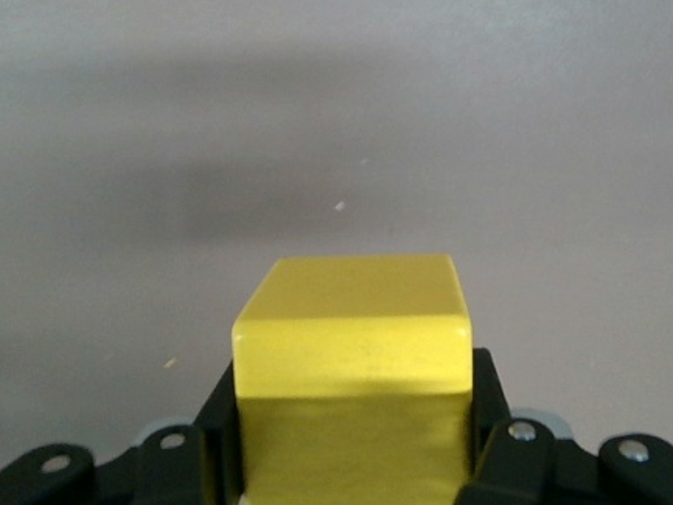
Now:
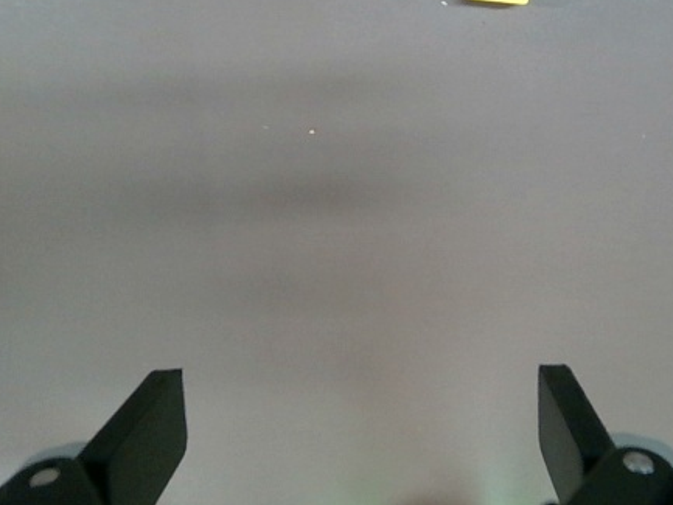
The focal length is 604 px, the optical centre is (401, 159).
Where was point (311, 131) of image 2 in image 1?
[167, 356]
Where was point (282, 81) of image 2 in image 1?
[127, 295]
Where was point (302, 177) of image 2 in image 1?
[155, 412]
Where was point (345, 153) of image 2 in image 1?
[212, 383]
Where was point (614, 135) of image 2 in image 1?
[553, 363]
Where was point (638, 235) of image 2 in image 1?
hidden
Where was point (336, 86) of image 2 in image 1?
[199, 302]
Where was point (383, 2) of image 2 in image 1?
[258, 201]
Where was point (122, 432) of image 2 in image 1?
on the gripper
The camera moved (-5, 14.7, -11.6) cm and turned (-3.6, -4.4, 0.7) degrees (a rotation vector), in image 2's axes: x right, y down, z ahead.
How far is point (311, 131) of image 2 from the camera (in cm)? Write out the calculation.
In image 1: (167, 356)
Lens distortion: small
Without the rotation = (167, 356) rotated by (3.6, 4.4, -0.7) degrees = (225, 313)
Shift in y = 313 − 131 = 182 px
Pixels from centre = 313 − 159 = 154 px
Depth = (focal length × move down − pixels from centre × move ahead) ÷ shift = (604 × 14.7 − 154 × (-11.6)) ÷ 182 = (8878.8 − (-1786.4)) ÷ 182 = 10665.2 ÷ 182 = 58.6 cm
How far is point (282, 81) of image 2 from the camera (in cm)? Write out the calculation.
In image 1: (127, 295)
Lens distortion: small
Without the rotation = (127, 295) rotated by (3.6, 4.4, -0.7) degrees = (185, 255)
Shift in y = 255 − 81 = 174 px
Pixels from centre = 255 − 159 = 96 px
Depth = (focal length × move down − pixels from centre × move ahead) ÷ shift = (604 × 14.7 − 96 × (-11.6)) ÷ 174 = (8878.8 − (-1113.6)) ÷ 174 = 9992.4 ÷ 174 = 57.4 cm
